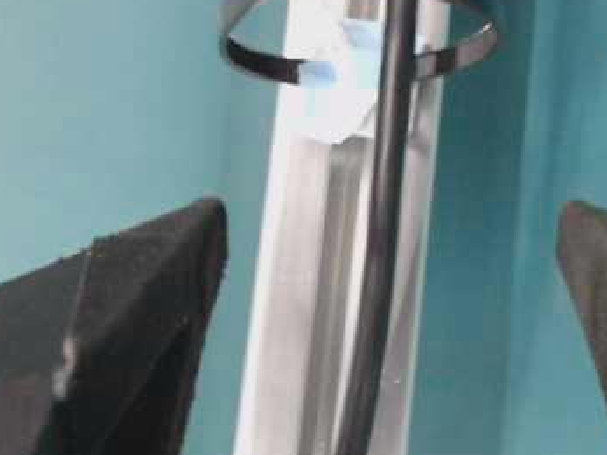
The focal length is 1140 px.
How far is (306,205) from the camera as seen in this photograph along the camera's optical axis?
198 millimetres

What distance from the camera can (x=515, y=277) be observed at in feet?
0.74

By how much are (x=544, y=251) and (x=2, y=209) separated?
0.352 ft

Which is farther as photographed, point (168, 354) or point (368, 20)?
point (368, 20)

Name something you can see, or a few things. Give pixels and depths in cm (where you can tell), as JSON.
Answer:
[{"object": "wire", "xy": [383, 279]}, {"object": "rail", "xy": [298, 331], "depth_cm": 20.0}]

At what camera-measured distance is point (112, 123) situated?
22.8cm

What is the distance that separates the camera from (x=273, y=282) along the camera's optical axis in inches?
7.78

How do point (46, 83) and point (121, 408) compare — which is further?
point (46, 83)

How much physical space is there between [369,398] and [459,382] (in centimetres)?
3.7

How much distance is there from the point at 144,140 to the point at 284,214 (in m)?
0.04

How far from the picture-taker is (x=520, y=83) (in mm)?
229

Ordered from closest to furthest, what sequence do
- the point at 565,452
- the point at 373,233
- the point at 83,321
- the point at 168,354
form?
1. the point at 83,321
2. the point at 168,354
3. the point at 373,233
4. the point at 565,452

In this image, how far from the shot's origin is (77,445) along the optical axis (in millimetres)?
93

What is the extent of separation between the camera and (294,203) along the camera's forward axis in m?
0.20

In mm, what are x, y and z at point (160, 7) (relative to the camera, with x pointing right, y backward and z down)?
(-29, -231, -45)

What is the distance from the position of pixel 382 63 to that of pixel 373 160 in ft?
0.05

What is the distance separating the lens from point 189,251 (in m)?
0.13

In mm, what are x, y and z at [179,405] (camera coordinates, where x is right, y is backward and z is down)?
(-14, -132, 20)
